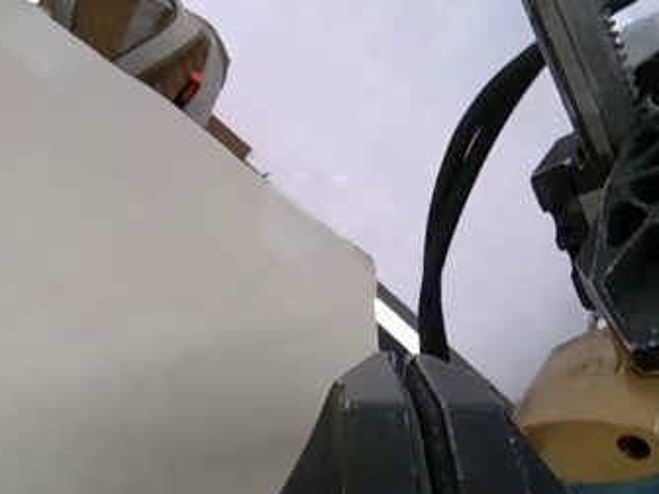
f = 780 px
What's the distance from my viewpoint to the spot at (632, 449)? No need to be exact. Say it as you would aloud.
one hundred millimetres
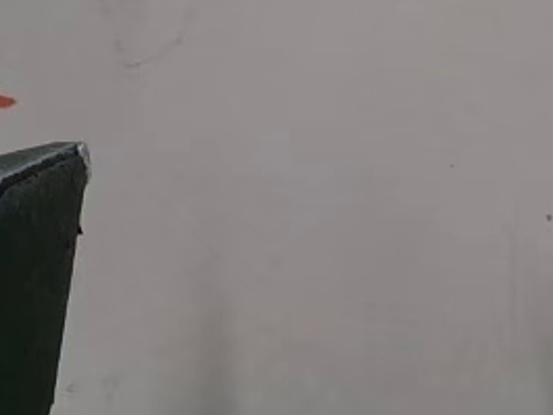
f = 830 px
What's the distance from my viewpoint to the spot at (268, 251)? No need to be exact. Say it as you would aloud.
one hundred ninety-two millimetres
